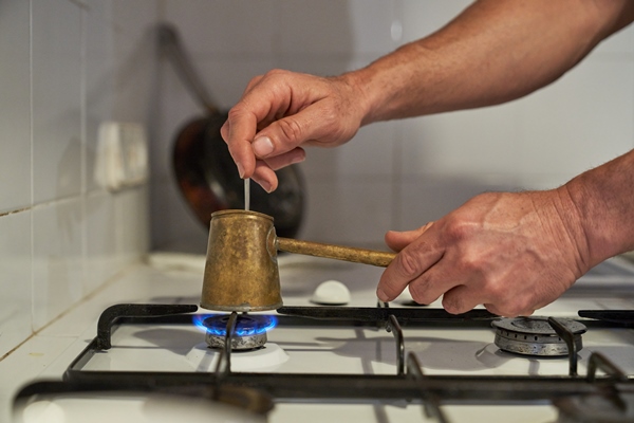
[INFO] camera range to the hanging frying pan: 145.1 cm
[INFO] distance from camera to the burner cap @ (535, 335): 99.9 cm
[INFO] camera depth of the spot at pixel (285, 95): 110.1 cm
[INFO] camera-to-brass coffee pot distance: 98.4 cm
